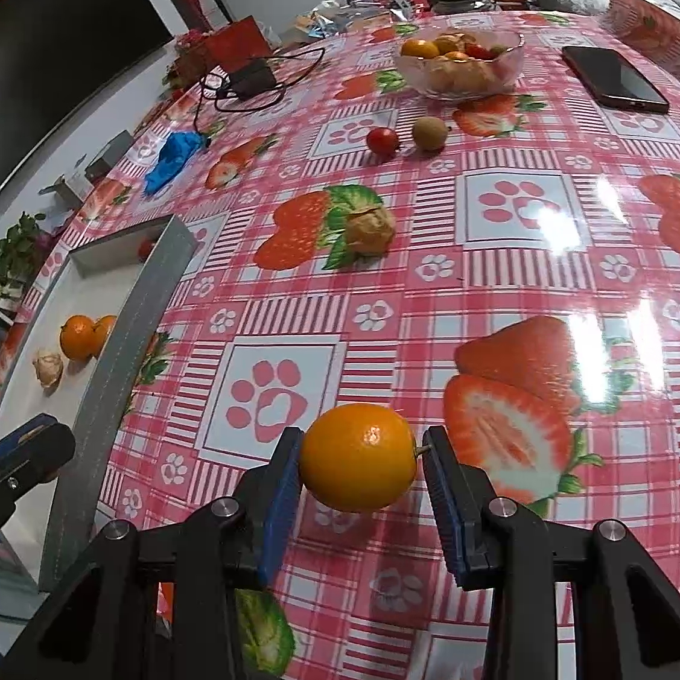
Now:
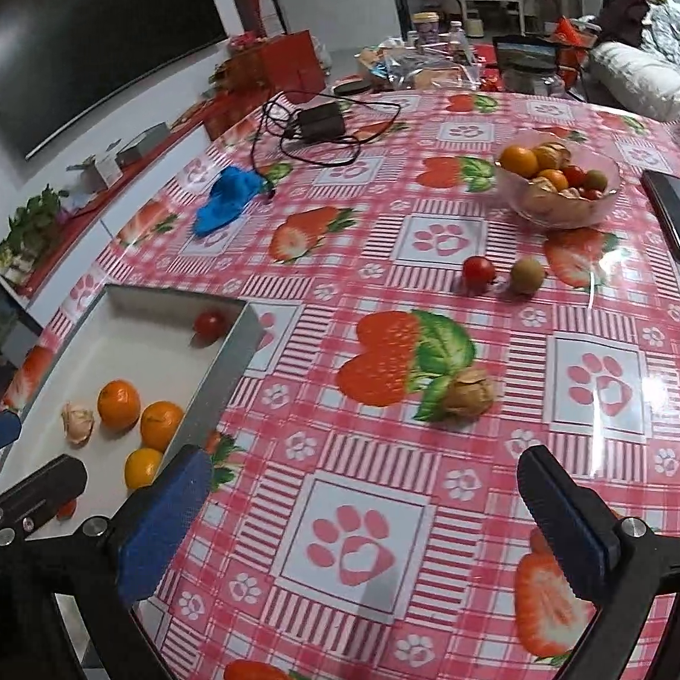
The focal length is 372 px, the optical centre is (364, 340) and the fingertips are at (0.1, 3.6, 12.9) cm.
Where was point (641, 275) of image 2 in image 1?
[559, 119]
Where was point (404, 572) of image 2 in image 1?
[317, 415]
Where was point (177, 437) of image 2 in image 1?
[113, 335]
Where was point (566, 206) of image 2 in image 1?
[464, 71]
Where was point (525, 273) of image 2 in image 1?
[423, 129]
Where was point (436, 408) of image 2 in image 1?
[344, 255]
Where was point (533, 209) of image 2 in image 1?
[438, 85]
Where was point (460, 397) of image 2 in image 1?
[354, 228]
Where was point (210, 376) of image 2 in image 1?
[141, 280]
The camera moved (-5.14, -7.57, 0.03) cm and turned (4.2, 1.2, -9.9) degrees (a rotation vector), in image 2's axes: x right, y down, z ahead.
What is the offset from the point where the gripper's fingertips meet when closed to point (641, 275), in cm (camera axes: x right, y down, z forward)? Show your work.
Match in image 1: (559, 119)
Lens distortion: too large to triangulate
Depth by eye ≈ 24.0 cm
Right of the camera ≈ 22.7 cm
Down from the camera ≈ -5.3 cm
Offset = (right, down, depth) - fingertips = (22.7, -5.3, 24.0) - (0.1, 3.6, 12.9) = (22.6, -8.9, 11.1) cm
Would closing now pinch that exact spot? no
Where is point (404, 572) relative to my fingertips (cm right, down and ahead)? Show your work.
Match in image 1: (317, 415)
Lens distortion: too large to triangulate
Depth by eye ≈ 16.2 cm
Right of the camera ≈ 2.1 cm
Down from the camera ≈ 11.8 cm
Offset = (right, down, depth) - fingertips = (2.1, 11.8, 16.2) - (0.1, 3.6, 12.9) = (2.0, 8.2, 3.3) cm
Would closing now pinch that exact spot? no
